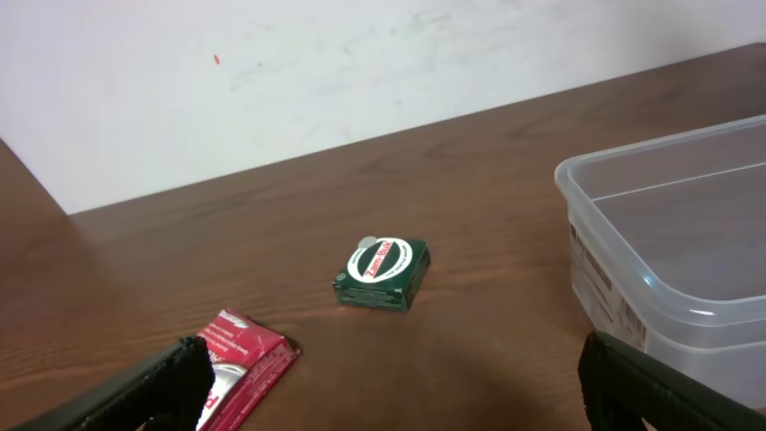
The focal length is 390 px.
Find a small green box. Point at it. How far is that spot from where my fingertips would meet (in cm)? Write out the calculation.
Where the fingertips would meet: at (381, 353), depth ≈ 9.5 cm
Small green box: at (376, 283), depth ≈ 30.9 cm
Ahead = object depth - fingertip depth = 30.9 - 9.5 = 21.4 cm
Right of the fingertips ≈ -0.6 cm
Down from the fingertips ≈ 1.9 cm
Straight-line distance = √(ahead² + right² + down²) = √(21.4² + (-0.6)² + 1.9²) = 21.5 cm
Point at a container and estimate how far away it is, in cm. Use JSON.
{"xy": [666, 195], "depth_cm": 28.0}
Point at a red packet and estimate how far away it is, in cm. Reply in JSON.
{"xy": [251, 352], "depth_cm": 27.0}
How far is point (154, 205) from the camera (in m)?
0.604
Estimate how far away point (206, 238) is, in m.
0.482
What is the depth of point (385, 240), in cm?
34.4
